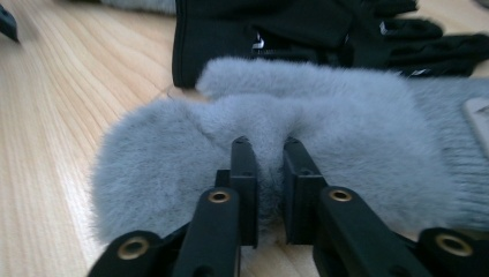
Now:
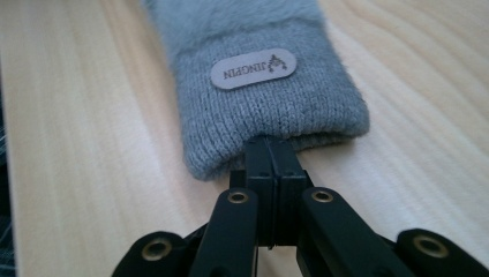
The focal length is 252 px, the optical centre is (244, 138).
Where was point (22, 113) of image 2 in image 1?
out of view
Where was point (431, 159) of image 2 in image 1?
out of view
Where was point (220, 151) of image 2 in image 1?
moved
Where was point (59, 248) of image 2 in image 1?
out of view
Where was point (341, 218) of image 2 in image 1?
on the gripper
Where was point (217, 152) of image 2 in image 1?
moved
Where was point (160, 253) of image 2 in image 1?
on the gripper
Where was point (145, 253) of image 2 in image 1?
on the gripper
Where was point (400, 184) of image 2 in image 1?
out of view
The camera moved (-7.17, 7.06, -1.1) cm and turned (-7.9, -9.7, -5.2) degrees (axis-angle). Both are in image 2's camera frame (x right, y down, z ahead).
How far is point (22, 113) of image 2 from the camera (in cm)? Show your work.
Match in image 1: out of view, so can't triangulate
Estimated depth: about 15.9 cm
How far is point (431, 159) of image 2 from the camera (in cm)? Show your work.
Match in image 1: out of view, so can't triangulate
Estimated depth: about 11.6 cm
